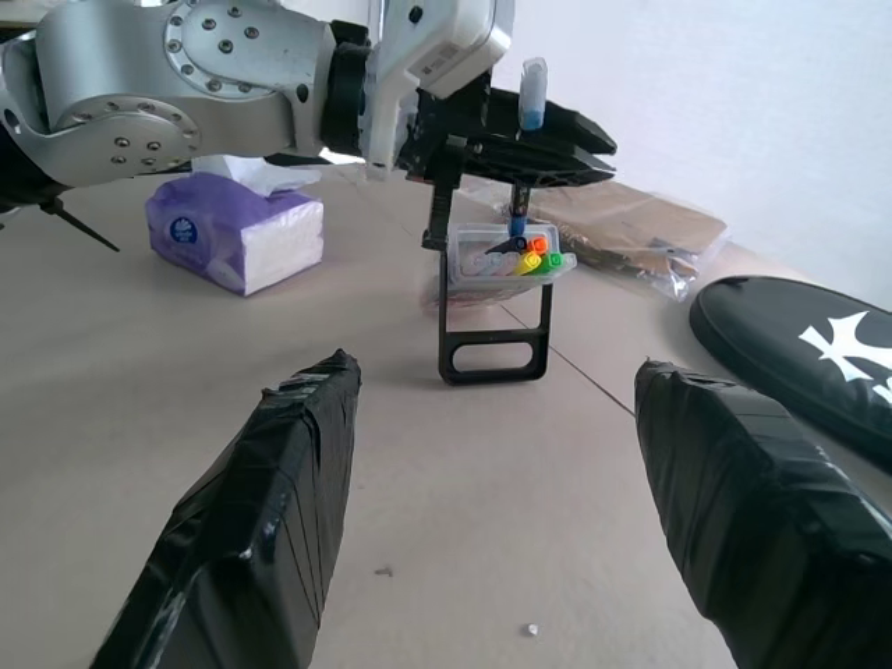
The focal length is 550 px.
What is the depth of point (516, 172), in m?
0.287
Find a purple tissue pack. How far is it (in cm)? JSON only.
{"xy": [245, 240], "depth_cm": 39.8}
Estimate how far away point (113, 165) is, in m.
0.246
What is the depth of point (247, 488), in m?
0.062
